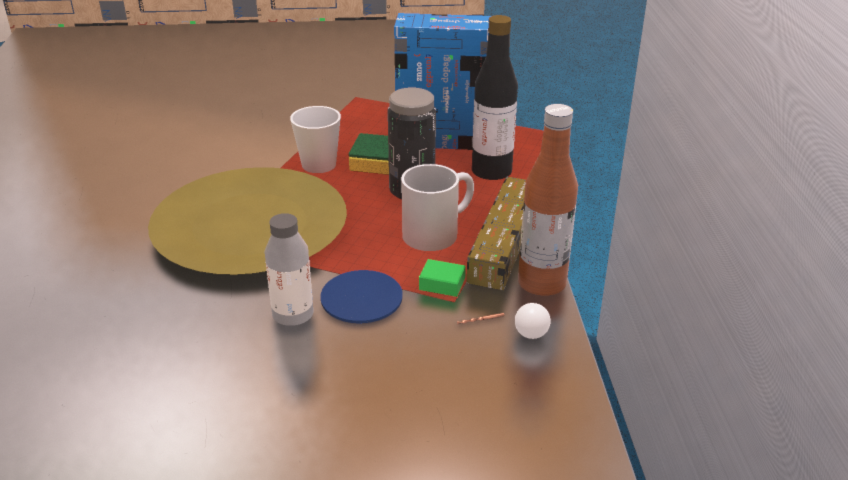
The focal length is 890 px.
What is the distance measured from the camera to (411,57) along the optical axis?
1.283 m

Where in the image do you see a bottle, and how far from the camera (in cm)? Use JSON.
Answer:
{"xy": [549, 209], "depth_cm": 99.6}

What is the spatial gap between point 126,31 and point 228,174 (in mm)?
664

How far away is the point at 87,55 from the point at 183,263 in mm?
761

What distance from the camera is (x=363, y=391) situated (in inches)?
36.60

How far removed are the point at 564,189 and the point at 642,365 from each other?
3.627 feet

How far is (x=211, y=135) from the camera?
140.0 cm

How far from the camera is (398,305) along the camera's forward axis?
1.041m

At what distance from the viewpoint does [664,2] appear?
1751mm

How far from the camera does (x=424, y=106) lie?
1158 mm

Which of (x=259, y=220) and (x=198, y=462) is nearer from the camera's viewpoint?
(x=198, y=462)

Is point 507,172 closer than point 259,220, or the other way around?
point 259,220

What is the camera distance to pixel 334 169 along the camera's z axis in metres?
1.311

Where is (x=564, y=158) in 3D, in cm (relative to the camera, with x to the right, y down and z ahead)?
(15.5, -9.0, 97.8)

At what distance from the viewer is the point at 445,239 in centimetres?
113.6

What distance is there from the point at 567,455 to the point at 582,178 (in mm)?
2307

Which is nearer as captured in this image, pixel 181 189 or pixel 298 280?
pixel 298 280

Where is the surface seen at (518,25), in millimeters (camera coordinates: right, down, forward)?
(457, -1038, 4287)
